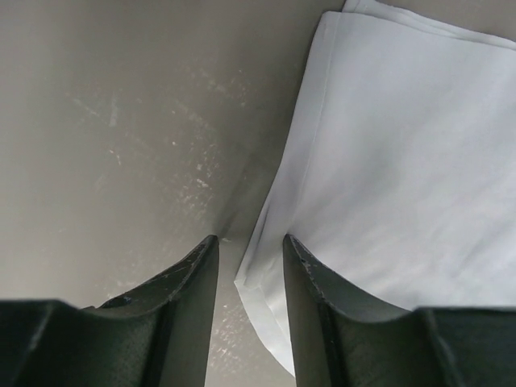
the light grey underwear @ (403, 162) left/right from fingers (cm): 6.6 to the right
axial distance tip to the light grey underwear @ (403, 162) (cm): 1.7
